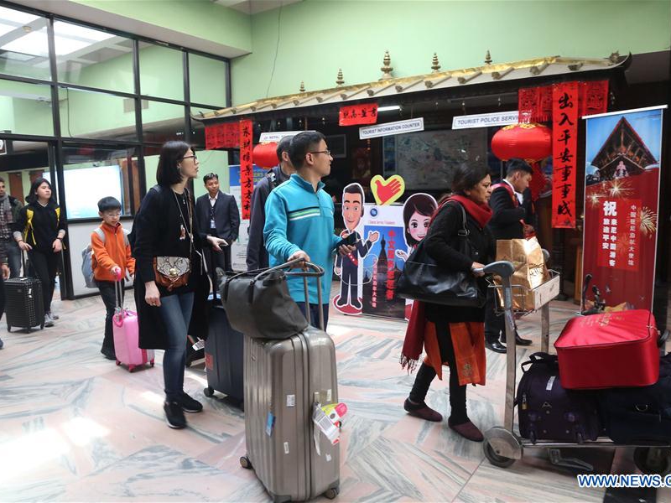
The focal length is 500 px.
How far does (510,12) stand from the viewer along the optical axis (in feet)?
20.2

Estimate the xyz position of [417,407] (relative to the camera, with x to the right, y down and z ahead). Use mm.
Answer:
(464, 884, 2833)

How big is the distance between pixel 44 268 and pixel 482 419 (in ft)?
15.4

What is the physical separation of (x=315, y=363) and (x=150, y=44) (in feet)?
23.7

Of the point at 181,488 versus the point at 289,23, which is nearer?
the point at 181,488

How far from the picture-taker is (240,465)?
2.39 metres

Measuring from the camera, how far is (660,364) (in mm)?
2174

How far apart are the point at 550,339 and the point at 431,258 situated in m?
2.46

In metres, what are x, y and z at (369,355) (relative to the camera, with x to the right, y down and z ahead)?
(0.27, 0.84, 4.04)

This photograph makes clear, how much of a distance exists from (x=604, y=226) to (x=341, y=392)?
2685mm

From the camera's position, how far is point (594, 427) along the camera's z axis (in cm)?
213

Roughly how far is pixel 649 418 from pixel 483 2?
19.0 feet

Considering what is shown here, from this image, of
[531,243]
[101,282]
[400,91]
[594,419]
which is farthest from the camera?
[400,91]

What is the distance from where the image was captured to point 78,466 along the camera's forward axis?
2.42 metres

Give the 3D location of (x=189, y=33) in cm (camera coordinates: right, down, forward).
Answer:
(-221, -332, 755)

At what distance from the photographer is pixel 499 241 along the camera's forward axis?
10.7 ft

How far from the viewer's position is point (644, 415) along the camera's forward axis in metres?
2.02

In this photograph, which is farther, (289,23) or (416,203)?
(289,23)

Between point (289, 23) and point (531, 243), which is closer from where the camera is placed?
point (531, 243)

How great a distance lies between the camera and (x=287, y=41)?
26.8 feet

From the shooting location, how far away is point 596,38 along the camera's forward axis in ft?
18.7

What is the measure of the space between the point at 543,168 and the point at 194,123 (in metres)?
5.45

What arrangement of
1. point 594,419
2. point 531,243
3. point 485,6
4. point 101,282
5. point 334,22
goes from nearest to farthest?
point 594,419, point 531,243, point 101,282, point 485,6, point 334,22
